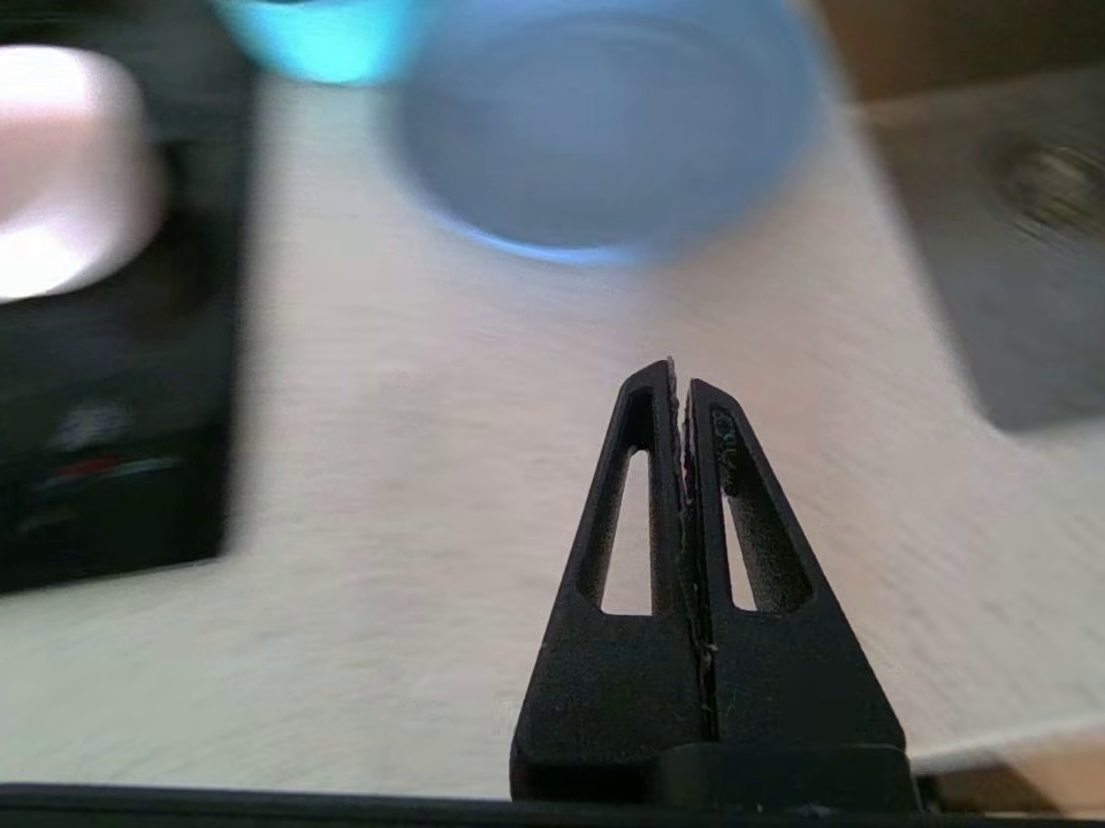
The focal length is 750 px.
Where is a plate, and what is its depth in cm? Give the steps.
Pixel: (604, 125)
Edge pixels: (393, 131), (816, 131)
Apparent span = 816 - 393 = 423 px
Actual span ≈ 20.1 cm
Distance from the camera = focal length · actual span / apparent span = 750 · 20.1 / 423 = 35.6 cm
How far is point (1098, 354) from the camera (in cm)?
54.3
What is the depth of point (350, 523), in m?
0.288
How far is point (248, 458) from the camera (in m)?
0.304
